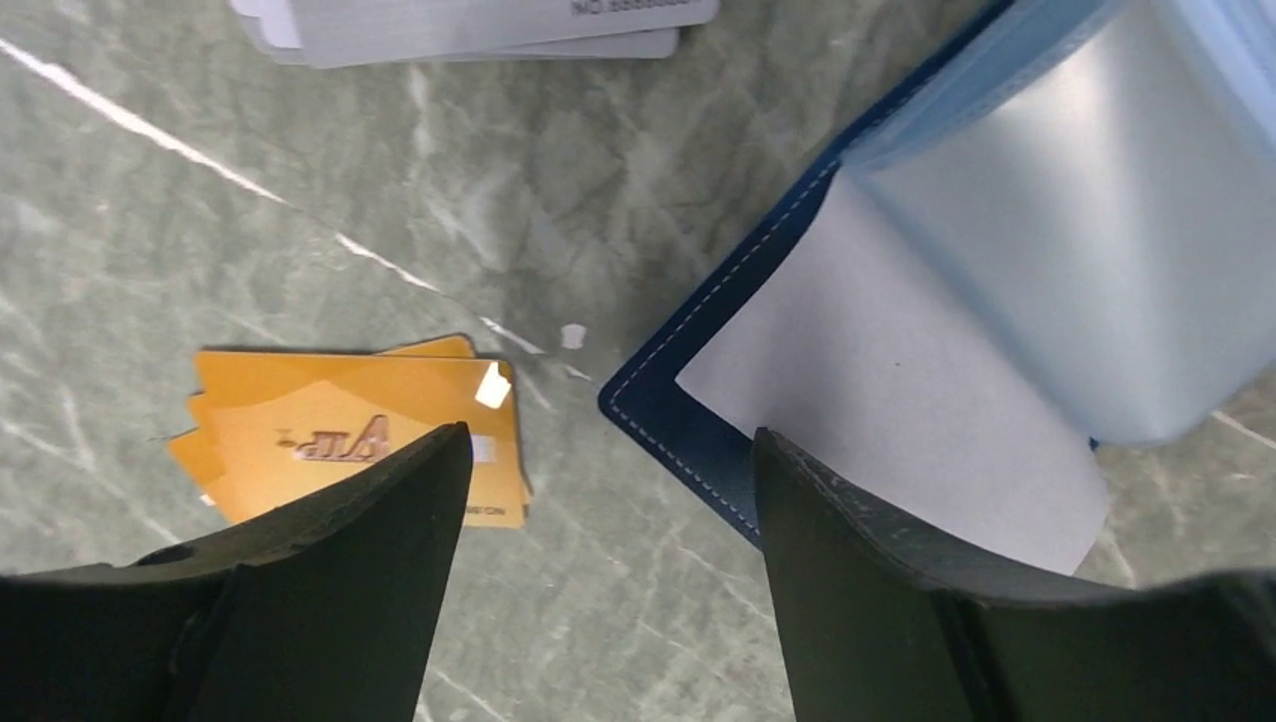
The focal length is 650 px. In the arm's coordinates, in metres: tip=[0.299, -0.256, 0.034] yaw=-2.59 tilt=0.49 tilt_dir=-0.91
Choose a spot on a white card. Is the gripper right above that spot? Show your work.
White card: at (852, 361)
Going straight down, the gripper lands at: (617, 404)
Error right in the picture: about 0.055 m
Error up in the picture: about 0.019 m
Picture right, in the arm's axes = (cos(yaw), sin(yaw)) = (cos(-2.59), sin(-2.59)) = (-0.852, -0.524)
Picture up, in the arm's axes = (-sin(yaw), cos(yaw)) = (0.524, -0.852)
Move = error right * picture right + error up * picture up = 0.055 * (-0.852, -0.524) + 0.019 * (0.524, -0.852) = (-0.037, -0.045) m
New position = tip + move = (0.299, -0.256) + (-0.037, -0.045) = (0.262, -0.301) m
Distance to move = sqrt((-0.037)^2 + (-0.045)^2) = 0.058 m
Lined up (within 0.02 m)? 0.058 >= 0.02, so no
